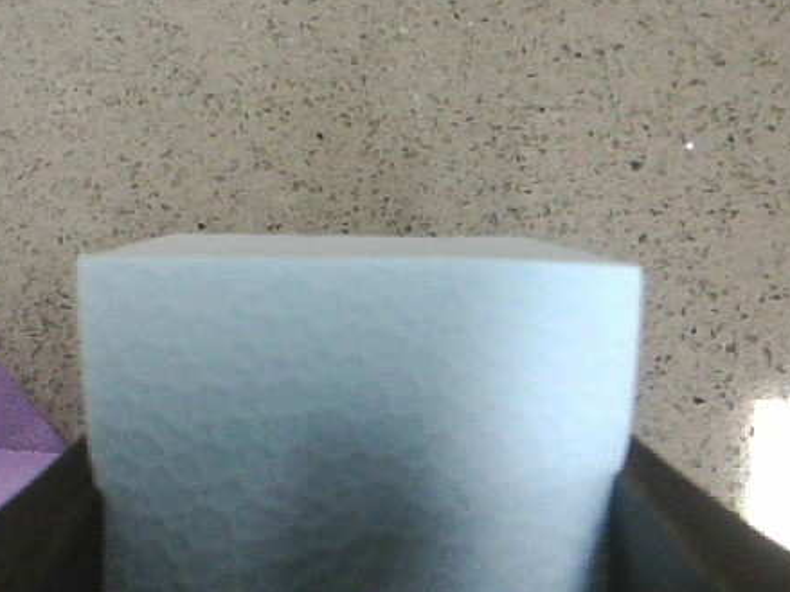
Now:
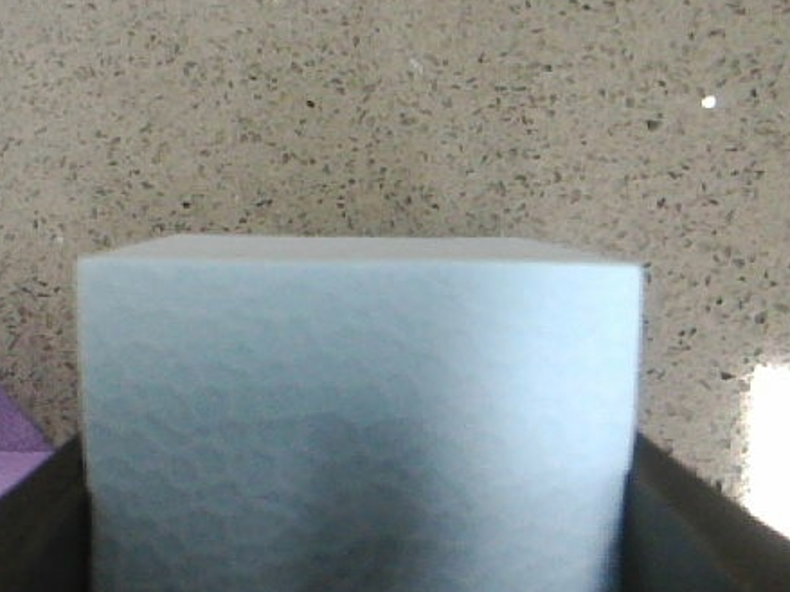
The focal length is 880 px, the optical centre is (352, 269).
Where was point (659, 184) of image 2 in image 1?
[641, 220]
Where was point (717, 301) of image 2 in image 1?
[691, 330]
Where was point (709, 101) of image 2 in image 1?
[689, 146]
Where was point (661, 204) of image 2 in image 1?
[642, 239]
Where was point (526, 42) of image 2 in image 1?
[521, 85]
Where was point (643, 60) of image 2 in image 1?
[629, 105]
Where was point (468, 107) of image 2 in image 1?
[466, 143]
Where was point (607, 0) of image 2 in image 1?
[597, 49]
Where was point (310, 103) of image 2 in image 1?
[319, 135]
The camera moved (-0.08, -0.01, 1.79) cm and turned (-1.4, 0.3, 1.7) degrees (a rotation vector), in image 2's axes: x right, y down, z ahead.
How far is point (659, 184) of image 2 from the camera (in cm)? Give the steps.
Match in image 1: (641, 220)
Lens distortion: small
With the camera's turn undone = (641, 220) rotated by (1.4, -0.3, -1.7) degrees = (635, 190)
Shift in x = 635 - 659 = -24 px
Pixels from centre = 635 - 352 = 283 px
Depth = (focal length * move right - pixels from centre * move ahead) / shift = (880 * (-0.08) - 283 * 1.79) / (-24) = (-70.4 - 506.57) / (-24) = -576.97 / (-24) = 24.0 cm
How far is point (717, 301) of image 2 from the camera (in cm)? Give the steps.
Match in image 1: (691, 330)
Lens distortion: small
With the camera's turn undone = (691, 330) rotated by (1.4, -0.3, -1.7) degrees = (687, 298)
Shift in x = 687 - 717 = -30 px
Pixels from centre = 687 - 352 = 335 px
Depth = (focal length * move right - pixels from centre * move ahead) / shift = (880 * (-0.08) - 335 * 1.79) / (-30) = (-70.4 - 599.65) / (-30) = -670.05 / (-30) = 22.3 cm
